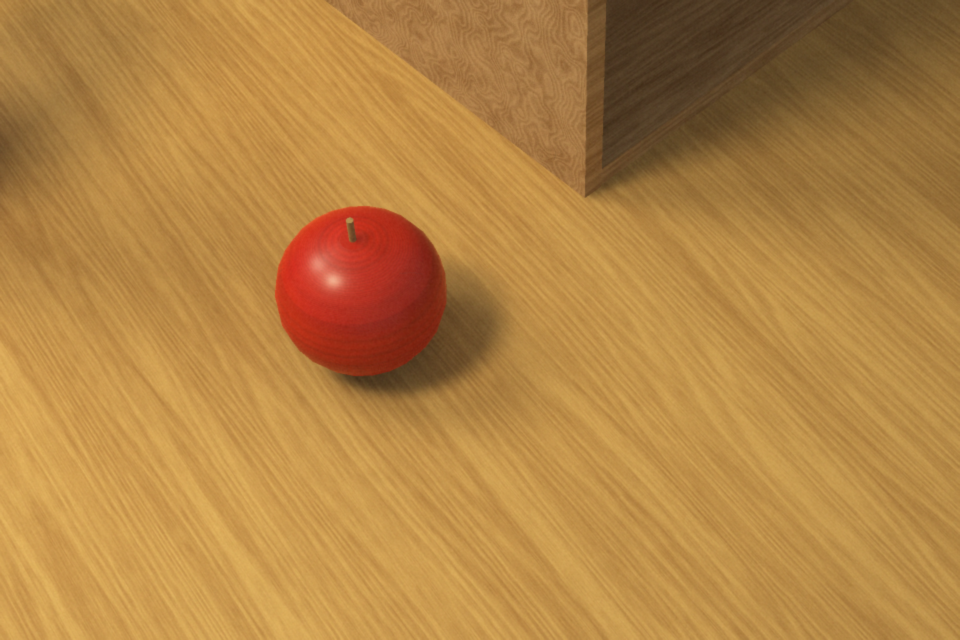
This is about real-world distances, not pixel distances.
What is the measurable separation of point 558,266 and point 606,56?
10.8 cm

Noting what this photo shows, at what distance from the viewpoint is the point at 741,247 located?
0.606 meters

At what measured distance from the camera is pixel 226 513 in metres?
0.544

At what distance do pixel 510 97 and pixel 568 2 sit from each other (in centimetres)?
7.7

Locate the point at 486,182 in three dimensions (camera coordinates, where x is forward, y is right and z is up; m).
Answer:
(0.632, 0.003, 0.055)

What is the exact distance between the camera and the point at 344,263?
1.764ft

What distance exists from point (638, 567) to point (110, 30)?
13.67 inches

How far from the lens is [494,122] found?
0.646 m

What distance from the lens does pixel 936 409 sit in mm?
557

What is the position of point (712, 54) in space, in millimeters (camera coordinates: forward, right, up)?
(658, 97, 111)

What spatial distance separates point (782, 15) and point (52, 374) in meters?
0.335

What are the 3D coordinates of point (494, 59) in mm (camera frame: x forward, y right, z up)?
(617, 6, 102)

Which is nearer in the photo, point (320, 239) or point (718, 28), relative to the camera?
point (320, 239)

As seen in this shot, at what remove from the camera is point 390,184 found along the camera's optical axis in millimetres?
634

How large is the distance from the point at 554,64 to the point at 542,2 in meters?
0.027

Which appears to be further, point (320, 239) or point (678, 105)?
point (678, 105)

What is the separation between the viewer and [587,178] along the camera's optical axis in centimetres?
61.7

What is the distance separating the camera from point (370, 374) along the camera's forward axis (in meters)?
0.560

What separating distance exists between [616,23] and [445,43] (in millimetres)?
80

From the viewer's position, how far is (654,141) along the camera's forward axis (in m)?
0.638

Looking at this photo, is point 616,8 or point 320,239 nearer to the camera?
point 320,239
